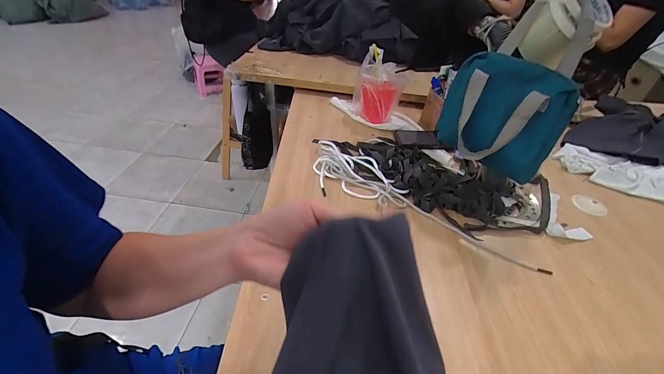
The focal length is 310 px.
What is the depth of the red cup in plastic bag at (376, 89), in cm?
85.9
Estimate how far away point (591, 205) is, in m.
0.677
